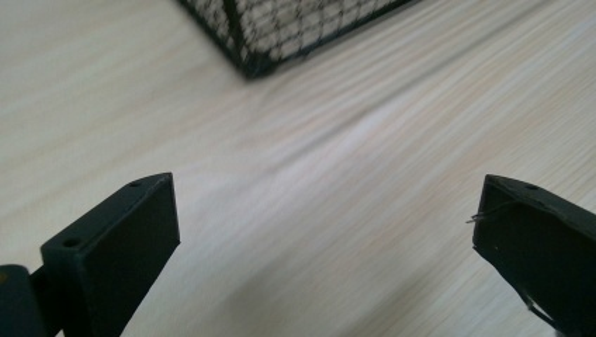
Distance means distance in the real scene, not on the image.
distance between the spot at (45, 187) and the spot at (390, 292): 167 millimeters.
basket pixel: (259, 42)
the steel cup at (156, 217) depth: Steel cup not visible.
